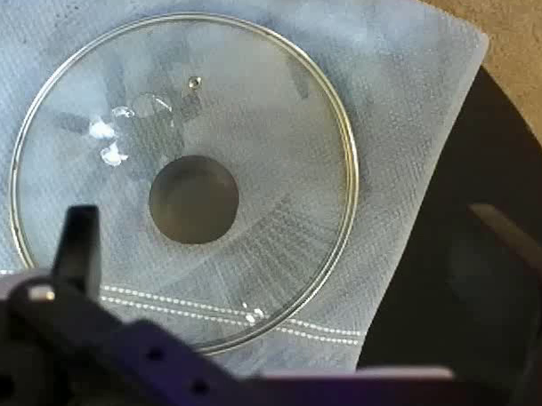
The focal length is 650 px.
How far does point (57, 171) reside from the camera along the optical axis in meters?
0.460

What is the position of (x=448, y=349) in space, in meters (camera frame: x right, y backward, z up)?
(0.148, -0.599, -0.124)

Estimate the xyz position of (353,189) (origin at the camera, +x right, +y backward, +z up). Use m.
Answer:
(0.063, -0.530, 0.011)

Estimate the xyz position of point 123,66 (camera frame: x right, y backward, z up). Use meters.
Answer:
(-0.106, -0.458, 0.099)

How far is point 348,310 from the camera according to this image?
55.4 centimetres

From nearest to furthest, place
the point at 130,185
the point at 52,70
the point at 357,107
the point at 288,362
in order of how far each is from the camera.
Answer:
1. the point at 52,70
2. the point at 130,185
3. the point at 357,107
4. the point at 288,362

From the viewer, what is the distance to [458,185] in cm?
56.3

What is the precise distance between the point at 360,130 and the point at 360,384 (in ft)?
1.420

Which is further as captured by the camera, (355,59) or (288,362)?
(288,362)

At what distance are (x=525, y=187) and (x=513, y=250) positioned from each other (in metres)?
0.464

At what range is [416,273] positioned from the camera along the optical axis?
1.873 ft

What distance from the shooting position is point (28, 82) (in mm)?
441

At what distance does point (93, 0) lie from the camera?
17.52 inches

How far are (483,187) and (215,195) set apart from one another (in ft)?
0.794

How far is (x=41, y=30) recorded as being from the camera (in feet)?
1.437

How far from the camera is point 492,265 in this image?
15.3cm

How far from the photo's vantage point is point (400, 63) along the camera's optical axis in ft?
1.706

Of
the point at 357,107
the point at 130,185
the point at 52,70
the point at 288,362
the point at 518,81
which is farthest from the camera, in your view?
the point at 518,81

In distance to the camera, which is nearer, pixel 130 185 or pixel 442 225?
pixel 130 185

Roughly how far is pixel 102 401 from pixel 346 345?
1.602 feet

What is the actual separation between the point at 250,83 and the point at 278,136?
0.046 metres

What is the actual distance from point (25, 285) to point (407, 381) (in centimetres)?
6.4

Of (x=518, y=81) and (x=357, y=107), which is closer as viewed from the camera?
(x=357, y=107)
